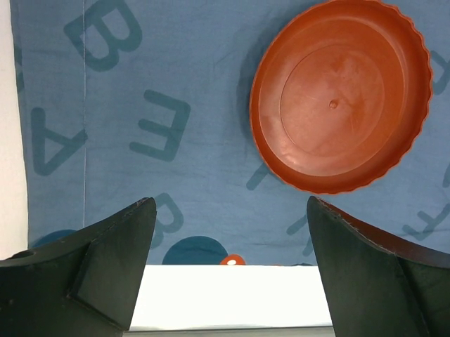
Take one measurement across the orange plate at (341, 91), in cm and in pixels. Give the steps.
True span ≈ 17.2 cm
Opposite edges: (251, 96), (430, 96)
Apparent span = 430 - 251 = 179 px
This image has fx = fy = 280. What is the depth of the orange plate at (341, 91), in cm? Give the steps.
Depth = focal length × true span / apparent span = 280 × 17.2 / 179 = 26.9 cm
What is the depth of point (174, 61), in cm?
23.4
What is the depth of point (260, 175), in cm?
27.6
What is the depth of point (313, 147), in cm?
27.4
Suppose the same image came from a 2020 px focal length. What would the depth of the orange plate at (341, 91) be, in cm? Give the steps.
Depth = focal length × true span / apparent span = 2020 × 17.2 / 179 = 194.1 cm
